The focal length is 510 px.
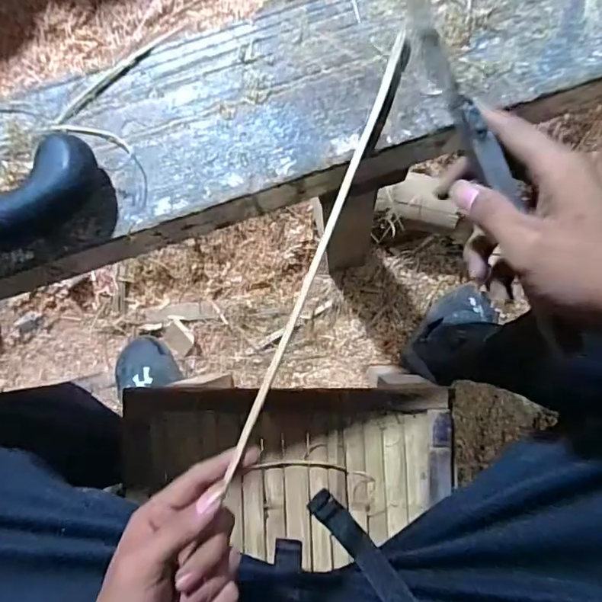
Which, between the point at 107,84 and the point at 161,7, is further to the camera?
the point at 161,7

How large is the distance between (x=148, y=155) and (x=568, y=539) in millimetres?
404

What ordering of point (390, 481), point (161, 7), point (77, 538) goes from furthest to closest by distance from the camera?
point (161, 7) > point (390, 481) > point (77, 538)

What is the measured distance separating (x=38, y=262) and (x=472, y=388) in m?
0.71

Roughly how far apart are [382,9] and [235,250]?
0.54 metres

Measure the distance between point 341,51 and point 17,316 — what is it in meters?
0.76

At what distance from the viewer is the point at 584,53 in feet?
1.14

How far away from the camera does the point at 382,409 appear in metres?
0.53

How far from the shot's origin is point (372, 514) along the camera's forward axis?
0.53 m

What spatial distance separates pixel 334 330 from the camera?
2.861 ft

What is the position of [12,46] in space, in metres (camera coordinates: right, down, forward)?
(-0.463, -0.408, 0.824)

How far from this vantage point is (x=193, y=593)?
303mm

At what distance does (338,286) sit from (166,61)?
0.54 m

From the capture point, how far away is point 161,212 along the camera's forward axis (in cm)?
35.5

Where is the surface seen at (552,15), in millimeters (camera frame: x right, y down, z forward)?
(172, -196, 352)

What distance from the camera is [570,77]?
1.138 feet

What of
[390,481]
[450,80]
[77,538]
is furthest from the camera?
[390,481]

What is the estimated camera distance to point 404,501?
1.729 feet

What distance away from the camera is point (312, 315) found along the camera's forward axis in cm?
87.2

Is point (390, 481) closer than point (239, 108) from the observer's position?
No

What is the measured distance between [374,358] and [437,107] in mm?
569

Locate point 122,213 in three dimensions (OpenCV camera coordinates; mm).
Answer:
(-124, -61, 356)
